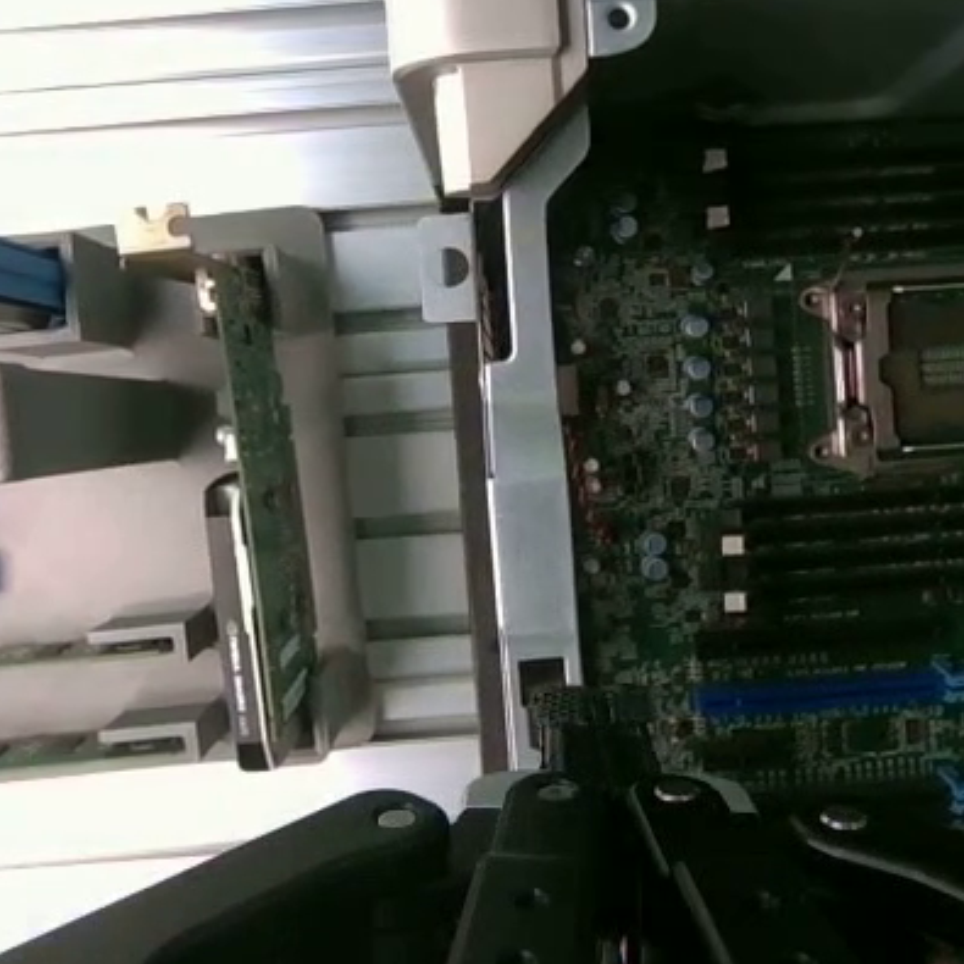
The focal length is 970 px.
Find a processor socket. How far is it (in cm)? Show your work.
Location: (943, 350)
Opposite edges: (935, 267), (948, 466)
Apparent size = √((948 − 935)² + (466 − 267)²) = 199 px
True size ≈ 7.3 cm
Distance from the camera = focal length × true size ÷ apparent size = 970 × 7.3 ÷ 199 = 35.6 cm
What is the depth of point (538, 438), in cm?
20.9
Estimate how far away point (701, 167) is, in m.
0.345
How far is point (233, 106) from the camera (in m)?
0.369
